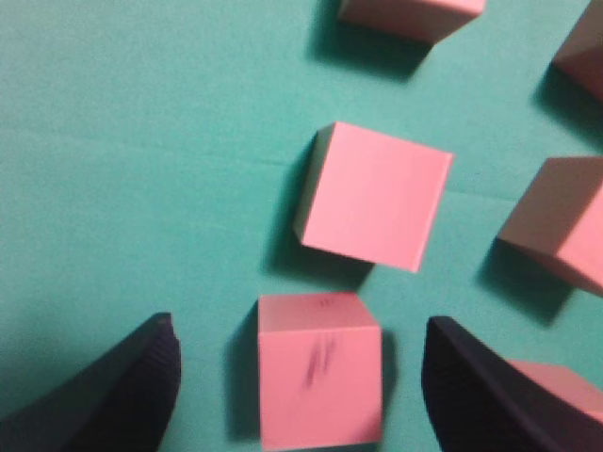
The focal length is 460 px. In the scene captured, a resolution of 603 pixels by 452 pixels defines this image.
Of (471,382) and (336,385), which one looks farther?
(336,385)

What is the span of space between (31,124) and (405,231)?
0.346ft

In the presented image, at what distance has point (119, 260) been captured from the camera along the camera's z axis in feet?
0.444

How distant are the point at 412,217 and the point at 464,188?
40 millimetres

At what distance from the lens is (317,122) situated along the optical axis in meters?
0.136

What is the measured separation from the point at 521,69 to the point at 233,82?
0.283 ft

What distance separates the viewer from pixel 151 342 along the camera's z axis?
10.1 cm

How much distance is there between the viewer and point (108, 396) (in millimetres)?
81

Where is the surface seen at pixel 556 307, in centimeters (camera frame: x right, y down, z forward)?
(8.1, 3.2, 15.0)

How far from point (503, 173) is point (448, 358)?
2.65 inches

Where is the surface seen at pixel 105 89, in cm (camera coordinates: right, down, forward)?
(-5.5, -3.3, 13.0)

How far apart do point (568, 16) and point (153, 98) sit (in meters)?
0.125

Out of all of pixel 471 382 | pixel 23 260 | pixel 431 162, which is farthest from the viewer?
pixel 23 260

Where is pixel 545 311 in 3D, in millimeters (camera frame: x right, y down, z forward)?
(78, 33, 150)

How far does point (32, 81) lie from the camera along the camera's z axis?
0.420 feet

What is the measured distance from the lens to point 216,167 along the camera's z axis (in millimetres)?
135

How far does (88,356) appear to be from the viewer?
0.138m

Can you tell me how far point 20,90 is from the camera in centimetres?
12.8

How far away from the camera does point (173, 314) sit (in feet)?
0.454

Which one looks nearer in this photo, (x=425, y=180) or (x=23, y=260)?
(x=425, y=180)

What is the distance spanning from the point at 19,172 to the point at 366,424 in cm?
11.5

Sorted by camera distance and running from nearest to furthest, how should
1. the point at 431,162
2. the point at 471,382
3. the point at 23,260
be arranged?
1. the point at 471,382
2. the point at 431,162
3. the point at 23,260
